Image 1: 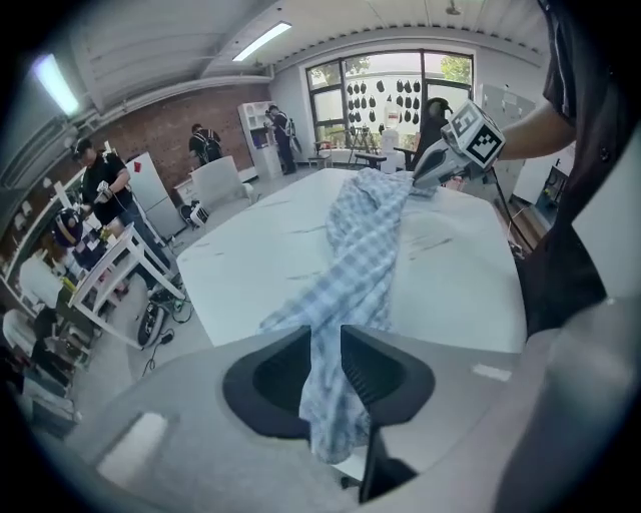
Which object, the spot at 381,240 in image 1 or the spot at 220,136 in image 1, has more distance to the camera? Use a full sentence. Looking at the spot at 381,240 in image 1 and the spot at 220,136 in image 1, the one further back is the spot at 220,136 in image 1.
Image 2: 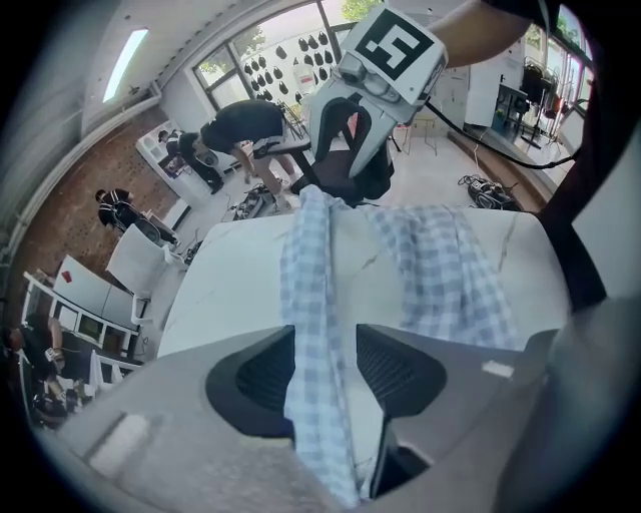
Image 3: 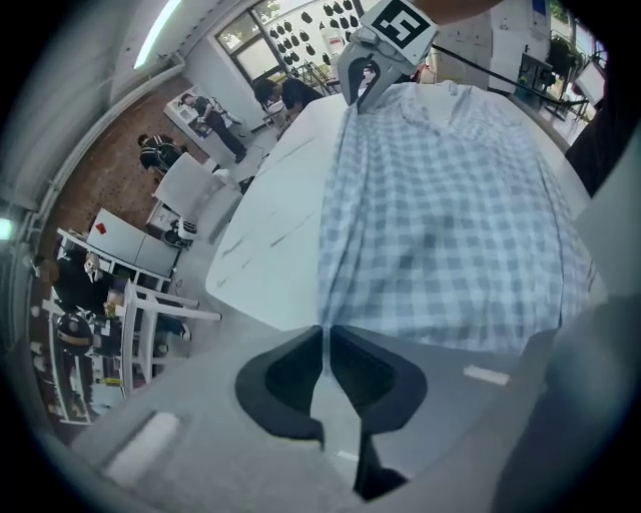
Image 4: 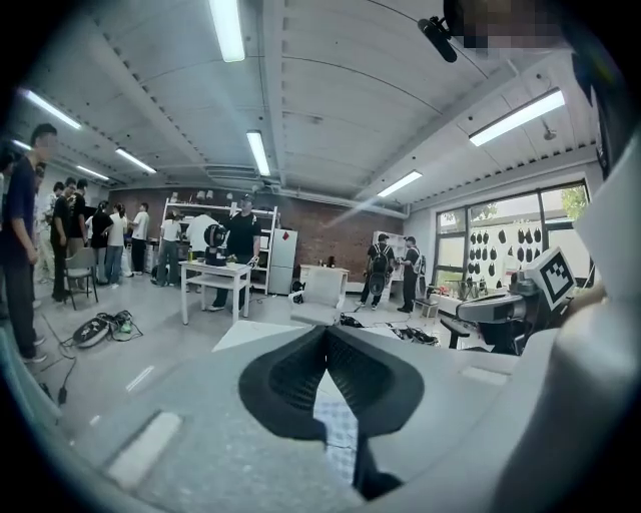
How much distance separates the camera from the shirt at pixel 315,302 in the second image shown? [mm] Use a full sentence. Relative to the camera, the shirt at pixel 315,302 in the second image shown sits at a depth of 170 millimeters.
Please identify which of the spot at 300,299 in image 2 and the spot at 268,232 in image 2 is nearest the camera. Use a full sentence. For the spot at 300,299 in image 2 versus the spot at 268,232 in image 2, closer to the camera is the spot at 300,299 in image 2.
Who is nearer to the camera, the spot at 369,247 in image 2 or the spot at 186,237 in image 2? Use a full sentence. Checking the spot at 369,247 in image 2 against the spot at 186,237 in image 2, the one with less depth is the spot at 369,247 in image 2.
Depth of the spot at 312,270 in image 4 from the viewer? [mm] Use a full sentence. Seen from the camera, the spot at 312,270 in image 4 lies at a depth of 1947 millimeters.
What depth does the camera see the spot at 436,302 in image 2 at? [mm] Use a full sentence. The scene depth at the spot at 436,302 in image 2 is 133 millimeters.
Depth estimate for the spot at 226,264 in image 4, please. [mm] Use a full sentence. The depth of the spot at 226,264 in image 4 is 1621 millimeters.
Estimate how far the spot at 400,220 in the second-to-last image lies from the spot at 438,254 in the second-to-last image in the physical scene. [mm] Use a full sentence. The estimated distance from the spot at 400,220 in the second-to-last image to the spot at 438,254 in the second-to-last image is 51 millimeters.
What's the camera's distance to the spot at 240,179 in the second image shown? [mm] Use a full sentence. The spot at 240,179 in the second image shown is at a depth of 2566 millimeters.
